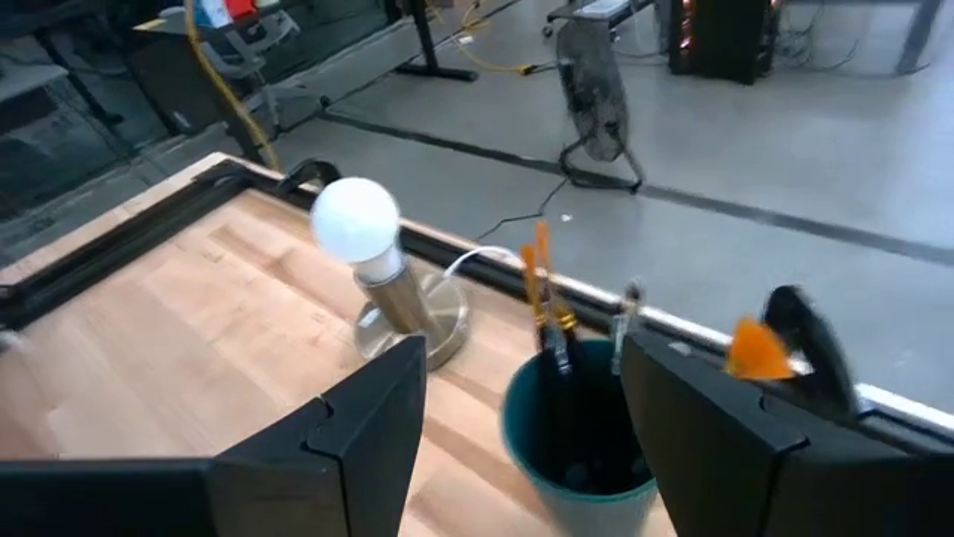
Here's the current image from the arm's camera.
[request] In this photo, which way should my eyes move to go from the white bulb lamp at (355, 215) to the green cup at (591, 513), left or right?
A. left
B. right
[reply] B
[request] If the white bulb lamp at (355, 215) were picked up and set down right beside the green cup at (591, 513), would it have moved mostly toward the camera or away from the camera?
A. away from the camera
B. toward the camera
[reply] B
[request] Scanning the photo from top to bottom, which of the white bulb lamp at (355, 215) or the green cup at (591, 513) would you reach last?
A. the green cup
B. the white bulb lamp
[reply] A
[request] If a cursor moved straight across the picture from right to left, would it pass the white bulb lamp at (355, 215) before the green cup at (591, 513)?
A. no
B. yes
[reply] A
[request] Considering only the white bulb lamp at (355, 215) and the green cup at (591, 513), is the green cup at (591, 513) in the background or the foreground?
A. the background
B. the foreground
[reply] B
